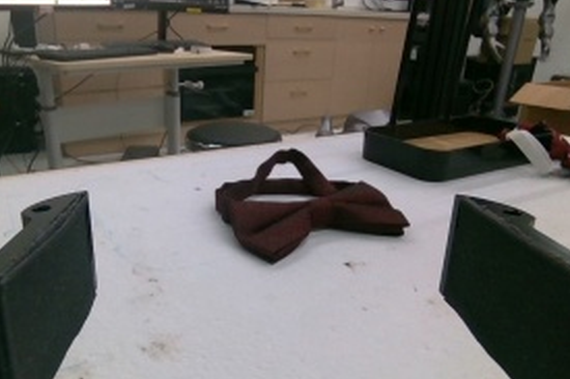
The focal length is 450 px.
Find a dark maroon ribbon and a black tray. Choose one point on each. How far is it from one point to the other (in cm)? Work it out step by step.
Dark maroon ribbon: pixel (351, 206), depth: about 30.8 cm
Black tray: pixel (430, 164), depth: about 40.5 cm
Difference across the image: about 10.5 cm
Depth difference = 40.5 - 30.8 = 9.7 cm
Total distance = sqrt(difference across the image^2 + depth difference^2) = sqrt(10.5^2 + 9.7^2) = 14.3 cm
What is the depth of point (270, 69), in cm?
295.5
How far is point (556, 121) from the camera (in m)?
1.932
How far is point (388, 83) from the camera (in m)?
3.416
